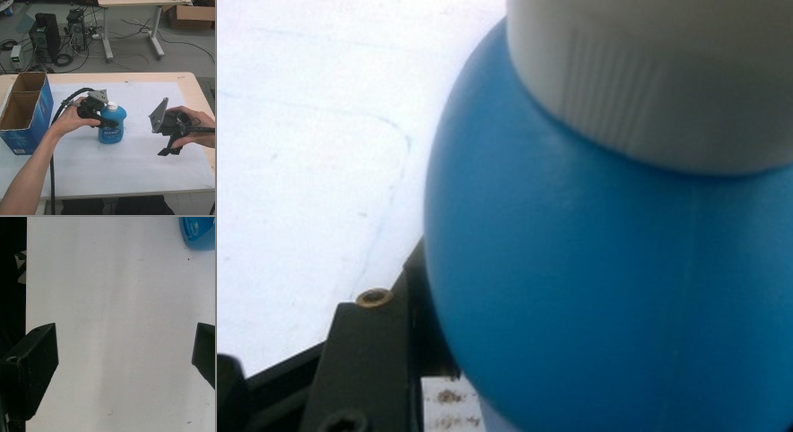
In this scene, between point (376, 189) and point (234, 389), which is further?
point (376, 189)

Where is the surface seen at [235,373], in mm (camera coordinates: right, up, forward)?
(-45, -26, 68)

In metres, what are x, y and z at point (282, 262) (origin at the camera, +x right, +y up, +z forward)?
(-0.119, -0.025, 0.218)

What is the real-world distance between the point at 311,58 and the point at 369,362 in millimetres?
301

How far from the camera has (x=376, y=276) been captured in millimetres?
214

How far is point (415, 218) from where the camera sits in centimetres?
23.2

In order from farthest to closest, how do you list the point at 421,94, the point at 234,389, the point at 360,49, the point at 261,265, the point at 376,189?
the point at 360,49 → the point at 421,94 → the point at 376,189 → the point at 261,265 → the point at 234,389

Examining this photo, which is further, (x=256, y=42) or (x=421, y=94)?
(x=256, y=42)

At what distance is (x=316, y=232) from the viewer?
0.227m

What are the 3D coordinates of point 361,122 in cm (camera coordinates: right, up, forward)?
(-9.6, 6.3, 27.0)

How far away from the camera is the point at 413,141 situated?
26.3cm

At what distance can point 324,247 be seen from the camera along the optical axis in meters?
0.223

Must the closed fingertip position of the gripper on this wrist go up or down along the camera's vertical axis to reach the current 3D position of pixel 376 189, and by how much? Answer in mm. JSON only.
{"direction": "up", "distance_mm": 23}

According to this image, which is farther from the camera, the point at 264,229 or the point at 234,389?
the point at 264,229

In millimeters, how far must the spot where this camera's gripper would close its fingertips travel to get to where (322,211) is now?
174

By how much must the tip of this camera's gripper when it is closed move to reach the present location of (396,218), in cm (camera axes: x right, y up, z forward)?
(-8.1, 0.6, 12.0)

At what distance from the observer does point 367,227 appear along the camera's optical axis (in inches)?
9.02

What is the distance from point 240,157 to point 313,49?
107 millimetres

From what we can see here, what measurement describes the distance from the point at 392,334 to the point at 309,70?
0.282 m

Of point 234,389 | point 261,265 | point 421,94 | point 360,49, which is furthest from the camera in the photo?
point 360,49

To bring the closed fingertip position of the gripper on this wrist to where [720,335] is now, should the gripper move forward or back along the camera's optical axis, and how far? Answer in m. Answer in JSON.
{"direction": "back", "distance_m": 0.059}

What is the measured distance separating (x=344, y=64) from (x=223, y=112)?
3.37 inches

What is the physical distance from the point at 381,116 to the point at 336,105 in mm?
33

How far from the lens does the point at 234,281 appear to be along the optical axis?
0.695ft

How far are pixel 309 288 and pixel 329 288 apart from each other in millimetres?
10

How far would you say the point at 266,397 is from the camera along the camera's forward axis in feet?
0.245

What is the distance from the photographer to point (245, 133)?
0.865 ft
